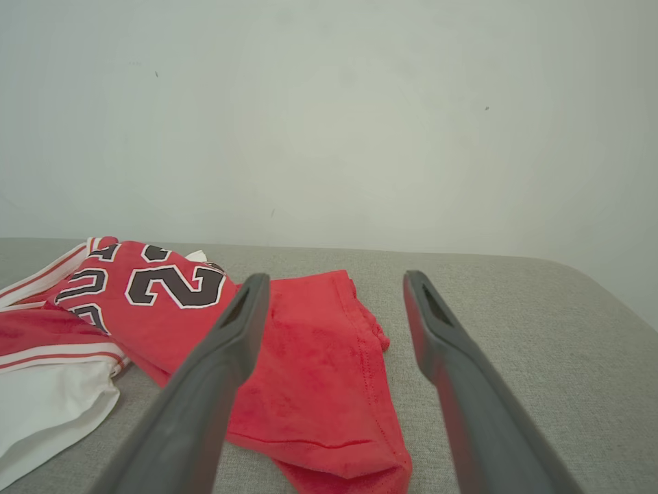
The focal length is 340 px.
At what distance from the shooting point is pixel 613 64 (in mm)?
527

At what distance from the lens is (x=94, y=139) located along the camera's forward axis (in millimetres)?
654

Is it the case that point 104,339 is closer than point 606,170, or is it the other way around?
point 104,339

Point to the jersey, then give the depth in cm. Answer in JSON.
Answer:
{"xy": [197, 323], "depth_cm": 26.2}

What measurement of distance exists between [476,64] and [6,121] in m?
0.85

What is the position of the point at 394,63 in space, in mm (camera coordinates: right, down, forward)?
(107, -296, 560)

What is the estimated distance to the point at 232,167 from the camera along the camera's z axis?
648 mm

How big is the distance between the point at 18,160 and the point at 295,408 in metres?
0.80

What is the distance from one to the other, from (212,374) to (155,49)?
2.223 ft

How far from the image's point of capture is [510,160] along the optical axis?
1.952ft

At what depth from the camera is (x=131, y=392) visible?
25.3cm

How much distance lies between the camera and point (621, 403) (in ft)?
0.77

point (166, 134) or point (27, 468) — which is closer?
point (27, 468)

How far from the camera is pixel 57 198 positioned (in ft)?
2.31

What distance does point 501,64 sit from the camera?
0.55 m

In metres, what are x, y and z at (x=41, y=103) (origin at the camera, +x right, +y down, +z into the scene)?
(-0.522, -0.260, 0.640)

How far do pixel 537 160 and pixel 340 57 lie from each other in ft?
1.26

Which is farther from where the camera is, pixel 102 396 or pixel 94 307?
pixel 94 307
